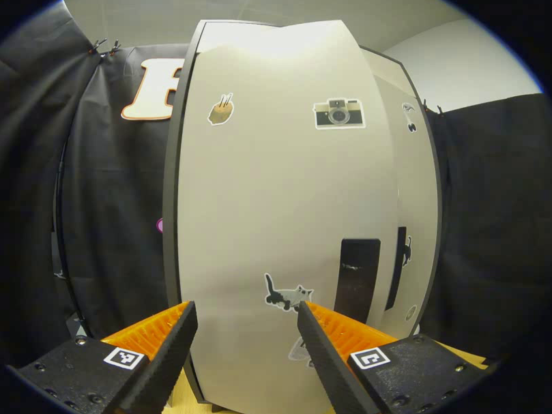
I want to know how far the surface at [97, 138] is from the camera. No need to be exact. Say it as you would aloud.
Forty-eight centimetres
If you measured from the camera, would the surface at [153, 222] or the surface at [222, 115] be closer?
The surface at [222, 115]
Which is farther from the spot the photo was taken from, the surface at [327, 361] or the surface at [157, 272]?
The surface at [157, 272]
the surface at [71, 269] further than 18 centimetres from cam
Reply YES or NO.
YES
